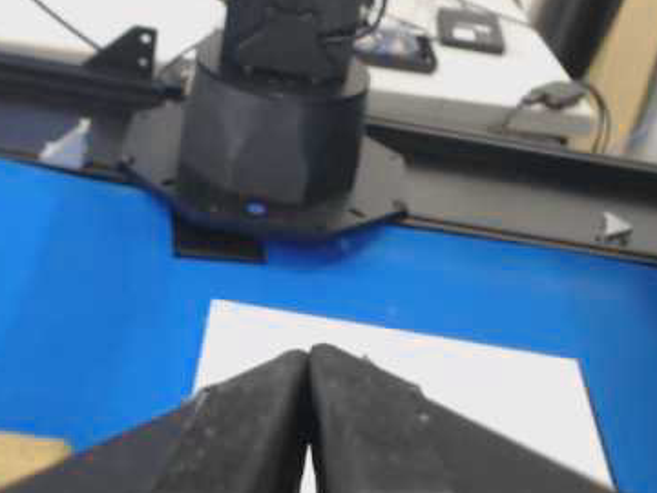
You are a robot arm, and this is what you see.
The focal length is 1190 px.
<question>how far is the surface at (x=79, y=335) from the surface at (x=480, y=408) in real life
[centimetres]</question>
<answer>20.8 centimeters</answer>
<question>Report the point-to-point distance between the surface at (x=497, y=364) and the surface at (x=541, y=165). [centimetres]</question>
<answer>27.1 centimeters</answer>
<question>please estimate depth for the surface at (x=79, y=335)
[centimetres]</question>
<answer>58.9 centimeters</answer>
<question>I need to know which of the surface at (x=170, y=94) and the surface at (x=480, y=408) is farther from the camera.</question>
<answer>the surface at (x=170, y=94)</answer>
<question>What's the difference between how far the surface at (x=541, y=165) is and how far the surface at (x=303, y=262) is from the camera, in centimetres?</question>
<answer>18.0 centimeters</answer>
<question>Guess how far the surface at (x=271, y=314) is from the lens. [centimetres]</question>
<answer>64.0 centimeters</answer>
<question>So how far is the surface at (x=271, y=314) from the surface at (x=303, y=262), in centimetres?</question>
<answer>7.2 centimeters</answer>
<question>Determine whether the surface at (x=497, y=364) is positioned at a distance of less than 150 centimeters from the camera. (yes/no)</question>
<answer>yes</answer>
